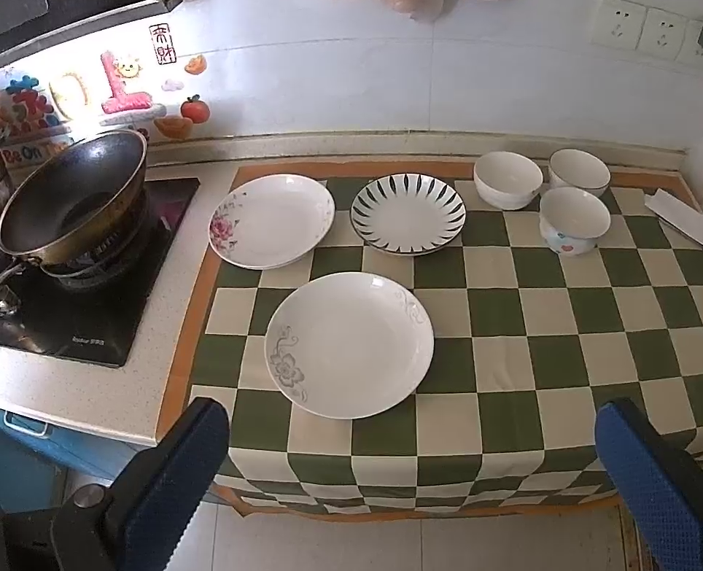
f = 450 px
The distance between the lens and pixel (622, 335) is 53.8 cm.
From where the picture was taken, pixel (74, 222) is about 69.8 cm away.
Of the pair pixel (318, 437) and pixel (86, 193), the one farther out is pixel (86, 193).
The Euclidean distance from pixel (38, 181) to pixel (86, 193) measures 10.9 cm.
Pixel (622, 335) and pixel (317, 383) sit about 41.9 cm from each other.
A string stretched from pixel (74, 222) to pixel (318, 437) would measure 58.2 cm.
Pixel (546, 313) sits 57.5 cm from the camera.
